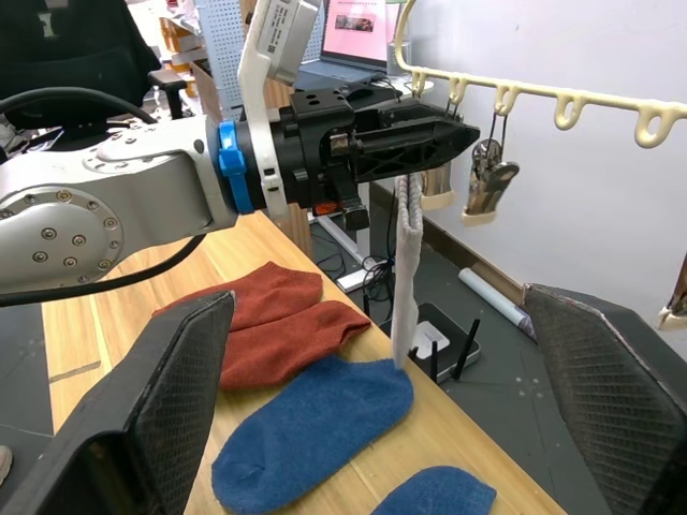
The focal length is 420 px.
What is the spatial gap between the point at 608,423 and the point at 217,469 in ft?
1.035

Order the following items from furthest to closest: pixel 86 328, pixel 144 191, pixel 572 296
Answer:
pixel 86 328 → pixel 144 191 → pixel 572 296

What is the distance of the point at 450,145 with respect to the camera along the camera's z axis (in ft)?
0.769

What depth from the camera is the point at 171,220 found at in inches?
8.49

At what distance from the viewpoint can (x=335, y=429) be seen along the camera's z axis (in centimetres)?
34.4

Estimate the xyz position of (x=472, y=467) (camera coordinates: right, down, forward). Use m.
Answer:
(0.100, 0.168, 0.328)

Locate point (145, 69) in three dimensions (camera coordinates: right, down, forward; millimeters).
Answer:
(-693, -641, 1437)

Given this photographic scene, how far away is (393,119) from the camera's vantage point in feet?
0.798

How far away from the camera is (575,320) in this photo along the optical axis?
8.3 cm

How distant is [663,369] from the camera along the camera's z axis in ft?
0.209

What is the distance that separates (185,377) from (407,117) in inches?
8.21

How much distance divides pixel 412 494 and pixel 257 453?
121 millimetres

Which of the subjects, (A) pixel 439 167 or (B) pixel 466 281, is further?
(B) pixel 466 281

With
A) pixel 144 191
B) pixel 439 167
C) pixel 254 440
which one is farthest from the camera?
pixel 254 440

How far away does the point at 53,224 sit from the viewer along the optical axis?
0.182 m

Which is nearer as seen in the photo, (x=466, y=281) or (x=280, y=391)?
(x=280, y=391)

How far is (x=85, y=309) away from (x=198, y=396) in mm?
488

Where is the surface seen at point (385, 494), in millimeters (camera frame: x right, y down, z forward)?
(30, 181, 314)

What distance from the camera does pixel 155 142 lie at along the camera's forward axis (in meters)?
0.206

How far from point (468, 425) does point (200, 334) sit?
1.089ft

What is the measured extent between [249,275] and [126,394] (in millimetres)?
456

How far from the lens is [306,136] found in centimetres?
21.5
